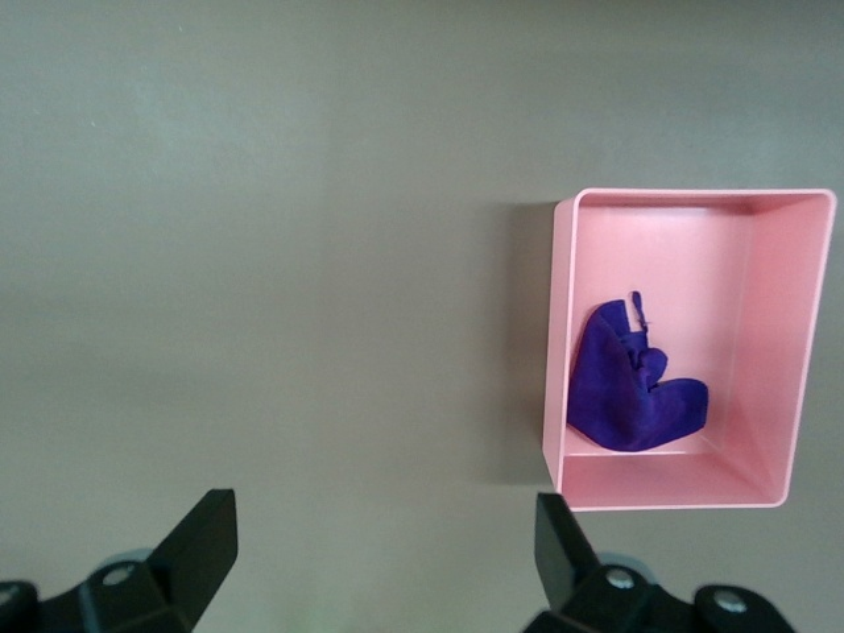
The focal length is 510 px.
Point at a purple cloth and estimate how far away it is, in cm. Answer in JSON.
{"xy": [623, 408], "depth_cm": 56.2}
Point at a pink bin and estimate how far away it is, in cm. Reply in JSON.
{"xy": [725, 264], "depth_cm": 57.1}
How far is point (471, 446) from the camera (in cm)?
60.9
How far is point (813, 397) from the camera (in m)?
0.606
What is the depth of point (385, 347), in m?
0.582
